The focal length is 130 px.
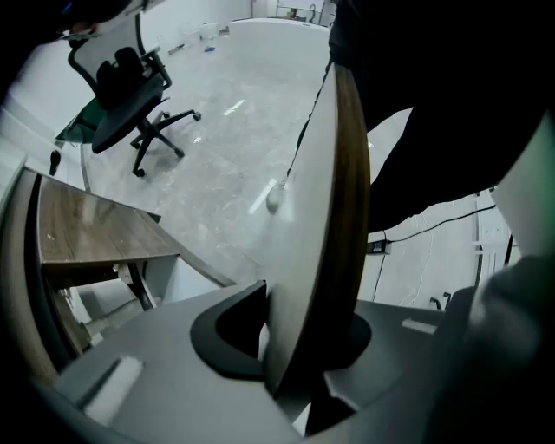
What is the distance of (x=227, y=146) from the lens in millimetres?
876

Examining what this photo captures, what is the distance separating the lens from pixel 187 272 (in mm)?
452

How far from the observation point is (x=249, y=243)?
751 mm

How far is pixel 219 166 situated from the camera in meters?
0.843

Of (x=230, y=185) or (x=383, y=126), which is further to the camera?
(x=383, y=126)

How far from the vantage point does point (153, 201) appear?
2.551ft

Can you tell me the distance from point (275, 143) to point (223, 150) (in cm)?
38.8

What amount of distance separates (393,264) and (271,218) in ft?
3.188

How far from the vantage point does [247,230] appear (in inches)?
30.14

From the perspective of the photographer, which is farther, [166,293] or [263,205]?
[263,205]

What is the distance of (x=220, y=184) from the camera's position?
816 millimetres

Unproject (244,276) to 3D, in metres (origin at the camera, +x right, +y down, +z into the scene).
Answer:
(-0.177, 0.320, 0.708)

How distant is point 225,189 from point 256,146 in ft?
1.270

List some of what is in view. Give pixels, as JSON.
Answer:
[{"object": "thin panel", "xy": [321, 217]}]

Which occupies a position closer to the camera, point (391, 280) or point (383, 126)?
point (391, 280)

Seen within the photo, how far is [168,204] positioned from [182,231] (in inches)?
9.77

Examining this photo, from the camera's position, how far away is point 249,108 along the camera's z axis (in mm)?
961

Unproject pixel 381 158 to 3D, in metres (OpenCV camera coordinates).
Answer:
(0.987, -0.580, 0.962)
